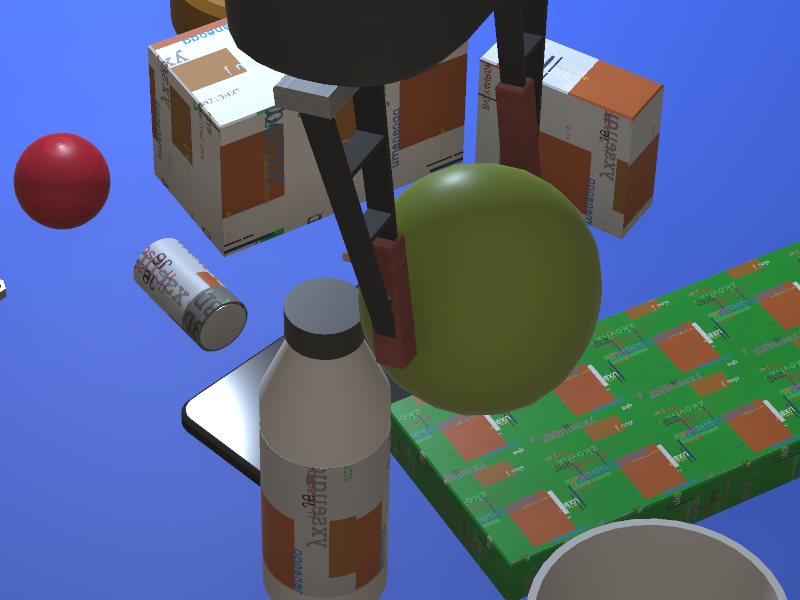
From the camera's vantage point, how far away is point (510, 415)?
120.8 cm

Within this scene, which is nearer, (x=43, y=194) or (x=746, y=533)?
(x=746, y=533)

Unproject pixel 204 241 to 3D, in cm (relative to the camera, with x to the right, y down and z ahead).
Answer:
(-8.7, -2.6, 131.6)

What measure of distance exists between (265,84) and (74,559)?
0.231 metres

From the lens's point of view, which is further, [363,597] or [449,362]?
[363,597]

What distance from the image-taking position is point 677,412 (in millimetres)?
1211

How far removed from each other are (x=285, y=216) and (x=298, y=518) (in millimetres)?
229

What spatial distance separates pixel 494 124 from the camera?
4.334ft

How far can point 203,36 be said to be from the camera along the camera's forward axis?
1.300 m

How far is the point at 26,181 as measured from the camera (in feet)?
4.247

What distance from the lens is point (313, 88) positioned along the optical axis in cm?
66.7

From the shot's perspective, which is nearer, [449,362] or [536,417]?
[449,362]

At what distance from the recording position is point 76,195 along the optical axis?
4.241ft

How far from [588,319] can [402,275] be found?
5.9 centimetres

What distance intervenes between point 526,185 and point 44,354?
544mm

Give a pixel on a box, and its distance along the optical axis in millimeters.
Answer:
[586, 134], 1293 millimeters

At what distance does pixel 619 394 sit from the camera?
121.8cm

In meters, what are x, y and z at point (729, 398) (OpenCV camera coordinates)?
(0.136, 0.041, 1.217)

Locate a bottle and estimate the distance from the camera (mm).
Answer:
[324, 452], 1090 mm
